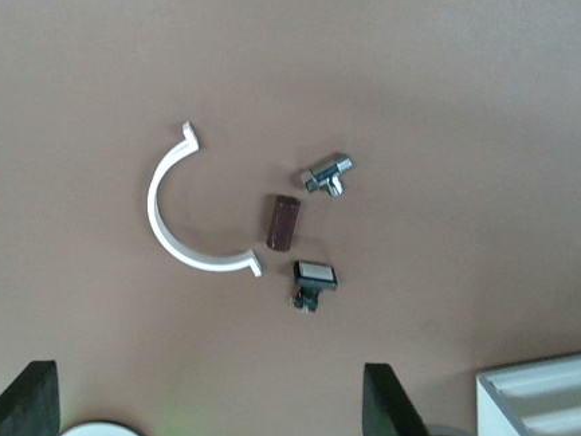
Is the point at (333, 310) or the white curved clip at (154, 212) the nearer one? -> The white curved clip at (154, 212).
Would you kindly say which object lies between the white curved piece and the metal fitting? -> A dark brown cylinder lies between them.
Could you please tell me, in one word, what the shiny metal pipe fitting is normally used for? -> Plumbing
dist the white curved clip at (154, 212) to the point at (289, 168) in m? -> 0.163 metres.
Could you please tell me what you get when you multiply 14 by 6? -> It is 84.
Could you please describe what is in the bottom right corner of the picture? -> It is part of a white, open, box-like object with raised edges.
